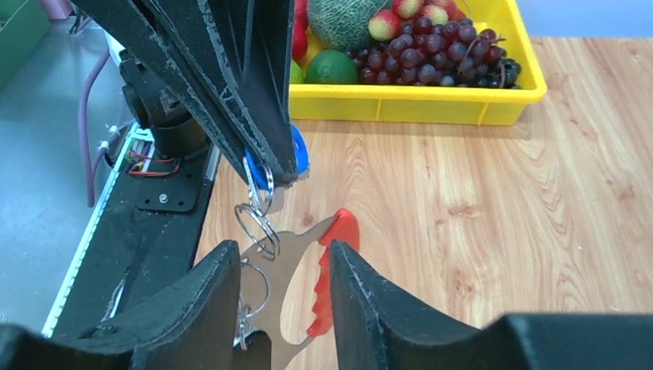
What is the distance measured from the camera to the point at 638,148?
53.6 centimetres

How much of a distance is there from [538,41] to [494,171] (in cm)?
27.4

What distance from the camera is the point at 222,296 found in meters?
0.104

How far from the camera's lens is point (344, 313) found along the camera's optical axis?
0.105 meters

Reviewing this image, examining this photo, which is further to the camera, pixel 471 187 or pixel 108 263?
pixel 471 187

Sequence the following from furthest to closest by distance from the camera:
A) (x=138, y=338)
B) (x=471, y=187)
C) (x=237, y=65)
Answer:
1. (x=471, y=187)
2. (x=237, y=65)
3. (x=138, y=338)

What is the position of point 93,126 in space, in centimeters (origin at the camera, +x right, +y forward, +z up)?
(-31.5, 54.7, 8.0)

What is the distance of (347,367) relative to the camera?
102 millimetres

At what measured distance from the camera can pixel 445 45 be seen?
512 mm

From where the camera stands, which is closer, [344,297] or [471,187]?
[344,297]

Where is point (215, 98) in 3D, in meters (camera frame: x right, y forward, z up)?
(-0.036, 0.133, 0.028)

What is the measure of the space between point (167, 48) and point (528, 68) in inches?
19.96

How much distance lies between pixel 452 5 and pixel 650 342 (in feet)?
2.010

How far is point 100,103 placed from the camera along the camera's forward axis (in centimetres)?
57.4

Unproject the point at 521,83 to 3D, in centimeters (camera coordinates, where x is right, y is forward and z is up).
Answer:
(23.4, 54.0, 12.2)

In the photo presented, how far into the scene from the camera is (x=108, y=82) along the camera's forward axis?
0.599m

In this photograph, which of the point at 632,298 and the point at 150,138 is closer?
the point at 632,298

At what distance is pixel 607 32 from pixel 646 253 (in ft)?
1.373

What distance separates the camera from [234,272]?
12.9cm

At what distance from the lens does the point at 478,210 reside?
480 mm

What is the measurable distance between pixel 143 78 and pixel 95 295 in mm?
222

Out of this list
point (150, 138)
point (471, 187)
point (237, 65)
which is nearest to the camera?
point (237, 65)

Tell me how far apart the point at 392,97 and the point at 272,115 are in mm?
378
